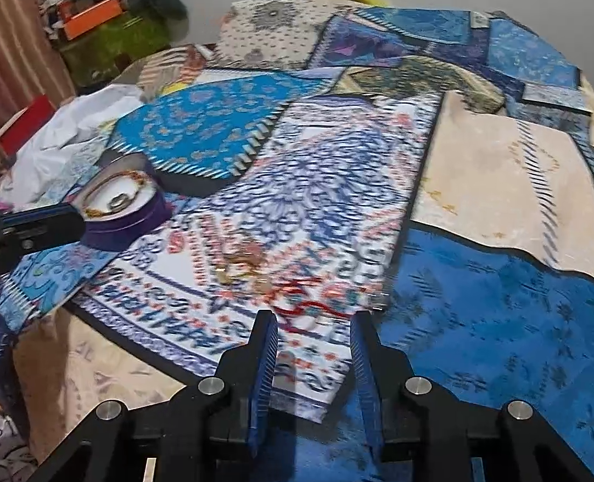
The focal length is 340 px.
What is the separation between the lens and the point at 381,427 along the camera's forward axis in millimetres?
66

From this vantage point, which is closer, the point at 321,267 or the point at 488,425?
the point at 488,425

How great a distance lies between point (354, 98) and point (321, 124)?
54 mm

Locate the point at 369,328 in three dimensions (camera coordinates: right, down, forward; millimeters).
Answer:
(23, 28, 105)

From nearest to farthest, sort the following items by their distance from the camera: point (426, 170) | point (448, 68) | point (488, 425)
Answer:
point (488, 425) → point (426, 170) → point (448, 68)

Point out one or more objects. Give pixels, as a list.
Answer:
- red cord (303,308)

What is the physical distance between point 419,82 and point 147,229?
0.39 metres

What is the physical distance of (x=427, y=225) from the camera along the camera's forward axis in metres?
0.19

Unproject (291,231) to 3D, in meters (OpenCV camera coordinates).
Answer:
(-0.003, -0.006, 0.200)

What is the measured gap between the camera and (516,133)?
28.1 cm

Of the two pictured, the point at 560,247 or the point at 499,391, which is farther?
the point at 560,247

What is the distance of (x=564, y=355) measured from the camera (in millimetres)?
128

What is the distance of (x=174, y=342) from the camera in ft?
0.49

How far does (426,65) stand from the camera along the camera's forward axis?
0.43 meters

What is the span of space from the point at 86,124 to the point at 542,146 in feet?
3.16

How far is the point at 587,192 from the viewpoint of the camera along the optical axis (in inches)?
8.28

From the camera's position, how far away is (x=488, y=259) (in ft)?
0.56

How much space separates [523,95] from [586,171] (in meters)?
0.28
